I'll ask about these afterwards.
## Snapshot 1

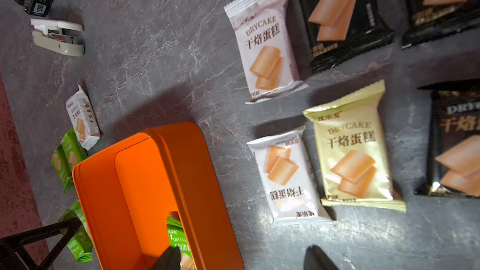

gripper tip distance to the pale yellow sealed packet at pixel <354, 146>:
11 cm
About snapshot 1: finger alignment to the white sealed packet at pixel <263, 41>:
right: 2 cm; up: 8 cm
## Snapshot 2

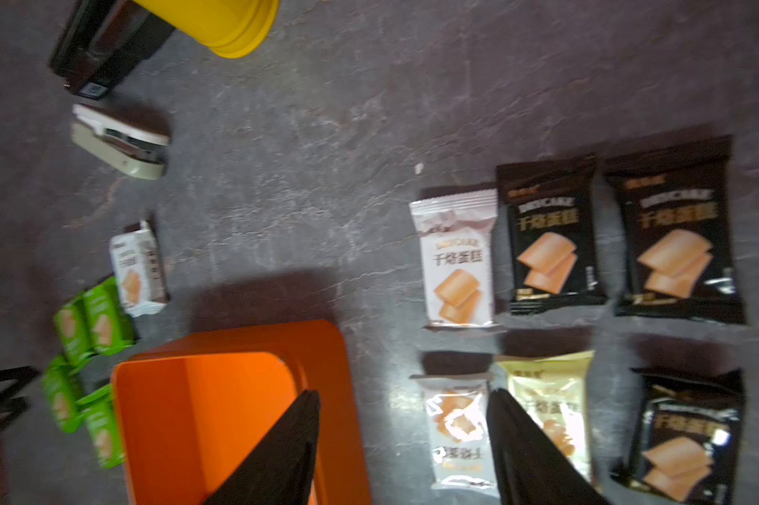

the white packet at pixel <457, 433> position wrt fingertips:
right: 4 cm; down: 10 cm; forward: 6 cm
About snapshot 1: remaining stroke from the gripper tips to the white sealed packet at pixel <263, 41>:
12 cm
